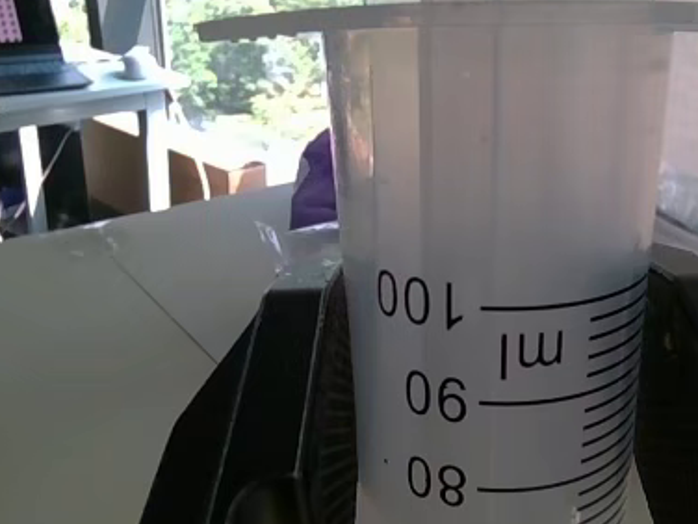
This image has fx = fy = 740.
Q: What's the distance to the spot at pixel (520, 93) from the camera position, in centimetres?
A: Roughly 6.5 cm from the viewpoint.
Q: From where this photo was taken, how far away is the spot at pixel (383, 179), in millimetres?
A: Roughly 73 mm from the viewpoint.
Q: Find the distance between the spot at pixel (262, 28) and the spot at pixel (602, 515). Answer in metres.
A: approx 0.064 m
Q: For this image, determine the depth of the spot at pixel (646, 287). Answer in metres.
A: That's 0.078 m.
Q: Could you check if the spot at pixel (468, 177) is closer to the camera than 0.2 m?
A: yes
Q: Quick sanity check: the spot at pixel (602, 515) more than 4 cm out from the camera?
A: yes
